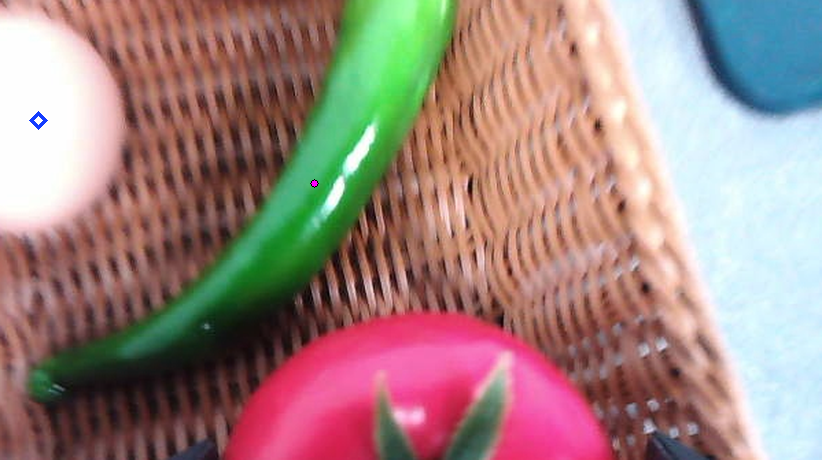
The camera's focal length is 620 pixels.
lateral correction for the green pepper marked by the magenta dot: Left
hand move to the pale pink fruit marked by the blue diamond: 3.8 inches to the left, 2.3 inches up, 2.0 inches forward
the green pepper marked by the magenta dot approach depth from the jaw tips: 2.5 inches
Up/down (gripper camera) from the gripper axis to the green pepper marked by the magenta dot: Up
